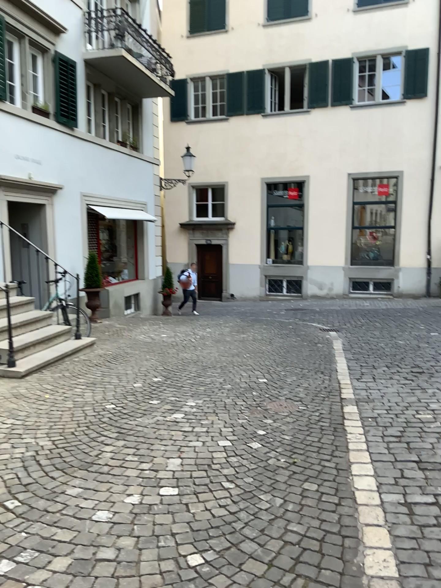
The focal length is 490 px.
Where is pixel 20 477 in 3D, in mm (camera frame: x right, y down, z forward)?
(-1283, 1185, 3115)

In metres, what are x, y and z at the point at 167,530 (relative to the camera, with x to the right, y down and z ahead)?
(-0.28, 1.23, 2.52)

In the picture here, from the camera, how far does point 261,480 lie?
123 inches

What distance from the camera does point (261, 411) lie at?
177 inches

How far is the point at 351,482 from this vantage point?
3.09 metres

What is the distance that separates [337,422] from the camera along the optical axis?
4.19 metres

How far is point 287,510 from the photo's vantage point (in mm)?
2760

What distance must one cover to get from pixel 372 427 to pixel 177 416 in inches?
66.0

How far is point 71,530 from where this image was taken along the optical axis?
8.26 ft

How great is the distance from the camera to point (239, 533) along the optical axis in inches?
99.5

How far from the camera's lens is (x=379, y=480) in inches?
122

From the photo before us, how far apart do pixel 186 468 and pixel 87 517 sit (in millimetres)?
790

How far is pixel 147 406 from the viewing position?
4586 mm

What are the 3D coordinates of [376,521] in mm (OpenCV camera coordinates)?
(838, 1236, 2631)
